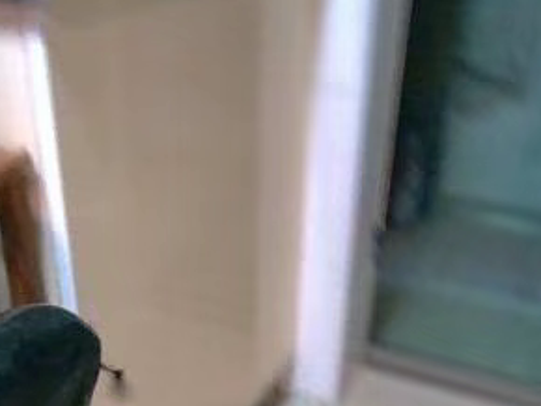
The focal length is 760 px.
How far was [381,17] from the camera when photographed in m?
1.011

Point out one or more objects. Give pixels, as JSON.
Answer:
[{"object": "cream cabinet panel", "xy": [181, 200]}]

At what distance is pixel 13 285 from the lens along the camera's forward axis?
0.670 m

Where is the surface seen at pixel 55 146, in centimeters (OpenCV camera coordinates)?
(-17.5, -4.5, 62.1)

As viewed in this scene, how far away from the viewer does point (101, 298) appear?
2.348ft

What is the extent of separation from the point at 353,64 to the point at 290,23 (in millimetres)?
128

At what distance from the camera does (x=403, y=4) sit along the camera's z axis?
41.22 inches

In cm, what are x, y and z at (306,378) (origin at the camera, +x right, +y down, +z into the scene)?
(6.0, 29.5, 124.2)

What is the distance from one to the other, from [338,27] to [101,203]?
18.20 inches

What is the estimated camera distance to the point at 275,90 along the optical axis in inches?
36.71

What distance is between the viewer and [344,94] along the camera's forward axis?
40.82 inches

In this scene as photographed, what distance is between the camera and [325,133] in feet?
3.491

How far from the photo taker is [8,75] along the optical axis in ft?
2.009

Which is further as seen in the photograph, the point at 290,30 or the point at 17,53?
the point at 290,30

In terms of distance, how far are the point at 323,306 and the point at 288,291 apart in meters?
0.095

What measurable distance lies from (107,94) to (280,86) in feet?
1.075
